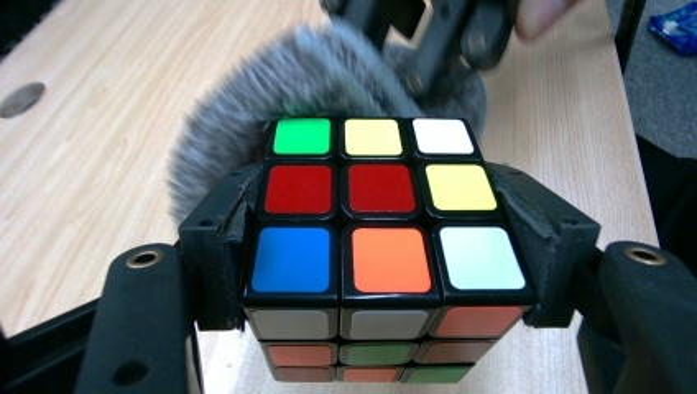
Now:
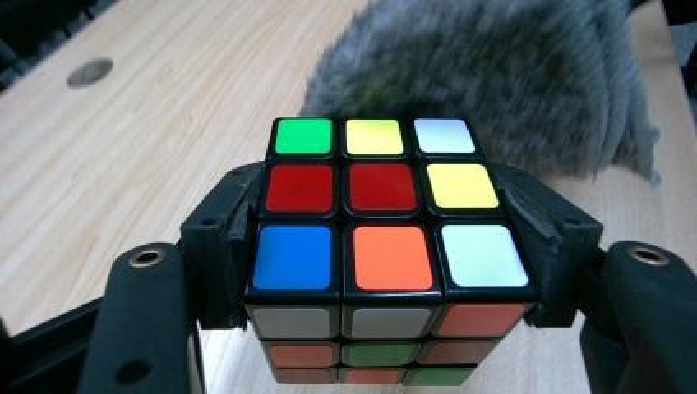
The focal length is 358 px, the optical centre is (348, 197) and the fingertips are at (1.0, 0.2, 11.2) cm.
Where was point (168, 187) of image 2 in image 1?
[104, 221]
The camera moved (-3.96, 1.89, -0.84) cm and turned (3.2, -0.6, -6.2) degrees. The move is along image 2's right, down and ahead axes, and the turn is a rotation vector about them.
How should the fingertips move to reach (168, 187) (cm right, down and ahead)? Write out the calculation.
Match in image 1: (104, 221)
Lens distortion: small
With the camera's turn undone = (104, 221) rotated by (-3.2, 0.6, 6.2) degrees = (106, 215)
Shift in x = 106 - 168 = -62 px
Pixels from centre = 106 - 348 = -242 px
Depth = (focal length * move right - pixels from centre * move ahead) / shift = (358 * (-3.96) - (-242) * (-0.84)) / (-62) = (-1417.68 - 203.28) / (-62) = -1620.96 / (-62) = 26.1 cm
Right of the camera = (x - centre x) * depth / focal length = (168 - 348) * 26.1 / 358 = -13.1 cm
Down from the camera = (y - centre y) * depth / focal length = (187 - 197) * 26.1 / 358 = -0.7 cm
Offset = (right, down, depth) - fingertips = (-13.1, -0.7, 26.1) - (1.0, 0.2, 11.2) = (-14.1, -0.9, 14.9) cm
Is that point where the fingertips would close? no
